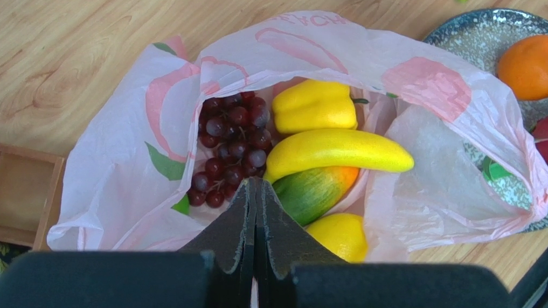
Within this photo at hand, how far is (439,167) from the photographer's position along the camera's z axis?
1.175 feet

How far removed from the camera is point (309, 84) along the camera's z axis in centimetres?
36.2

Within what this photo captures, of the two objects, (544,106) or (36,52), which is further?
(544,106)

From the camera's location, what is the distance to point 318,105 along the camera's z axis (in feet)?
1.16

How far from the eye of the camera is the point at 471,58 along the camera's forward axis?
1.445 feet

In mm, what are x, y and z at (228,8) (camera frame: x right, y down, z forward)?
(-56, -177, 418)

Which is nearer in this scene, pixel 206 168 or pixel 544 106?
pixel 206 168

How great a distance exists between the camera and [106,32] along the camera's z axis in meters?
0.40

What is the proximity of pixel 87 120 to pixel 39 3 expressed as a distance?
5.99 inches

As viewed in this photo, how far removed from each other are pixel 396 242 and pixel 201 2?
34.9 centimetres

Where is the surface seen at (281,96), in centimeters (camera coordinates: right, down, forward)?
(0.7, -6.2, 37.1)

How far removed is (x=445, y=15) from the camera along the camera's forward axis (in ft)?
1.48

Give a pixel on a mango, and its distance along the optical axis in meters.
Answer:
(313, 191), 0.361 meters

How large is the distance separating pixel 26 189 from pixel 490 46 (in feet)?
1.89

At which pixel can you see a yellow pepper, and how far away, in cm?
[313,106], 35.4 cm

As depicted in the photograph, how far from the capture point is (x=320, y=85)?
0.36m

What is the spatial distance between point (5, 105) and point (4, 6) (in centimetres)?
11.9

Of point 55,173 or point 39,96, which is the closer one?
point 55,173

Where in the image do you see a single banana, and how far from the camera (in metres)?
(337, 151), 0.338 metres

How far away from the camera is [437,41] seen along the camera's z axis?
428mm
